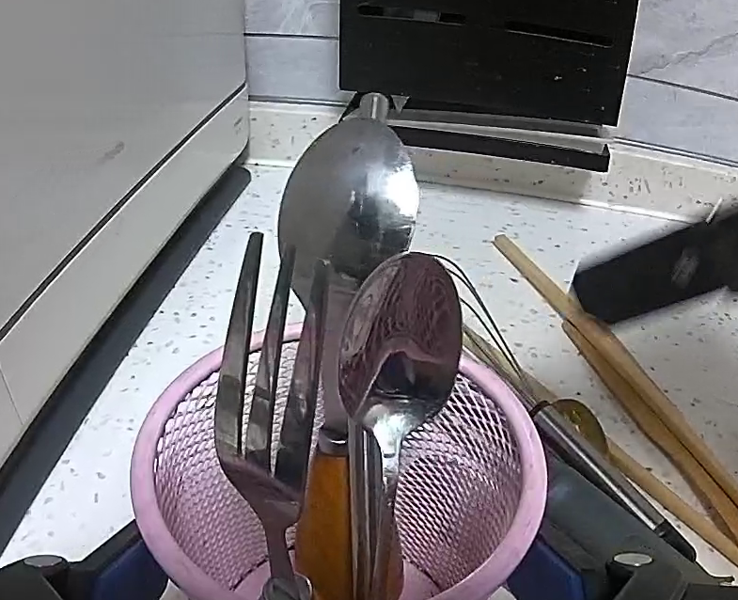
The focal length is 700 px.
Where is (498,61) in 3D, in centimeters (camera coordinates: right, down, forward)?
(7.1, -13.0, 36.2)

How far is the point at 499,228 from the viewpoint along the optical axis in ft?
1.337

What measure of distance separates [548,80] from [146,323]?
0.245 meters

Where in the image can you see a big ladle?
(350, 202)

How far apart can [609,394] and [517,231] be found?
5.42 inches

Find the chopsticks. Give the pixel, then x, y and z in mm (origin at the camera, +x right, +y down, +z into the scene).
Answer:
(651, 411), at (122, 46, 282)

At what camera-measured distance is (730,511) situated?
0.764ft

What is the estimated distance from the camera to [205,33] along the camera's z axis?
35.3cm

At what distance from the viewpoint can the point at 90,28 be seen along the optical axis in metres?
0.241

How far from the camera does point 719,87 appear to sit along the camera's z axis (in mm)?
388

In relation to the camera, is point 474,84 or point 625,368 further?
point 474,84

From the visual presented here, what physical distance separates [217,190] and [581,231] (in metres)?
0.224

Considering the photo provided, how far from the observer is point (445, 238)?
1.298ft

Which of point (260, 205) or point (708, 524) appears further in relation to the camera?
point (260, 205)

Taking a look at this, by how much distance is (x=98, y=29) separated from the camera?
0.247m

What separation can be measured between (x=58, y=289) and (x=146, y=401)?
0.062m

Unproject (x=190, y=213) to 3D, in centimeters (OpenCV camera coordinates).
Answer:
(-10.5, -5.2, 40.5)

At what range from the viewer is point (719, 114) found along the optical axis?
1.304ft

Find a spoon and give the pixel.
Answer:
(400, 335)

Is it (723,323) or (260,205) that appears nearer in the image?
(723,323)
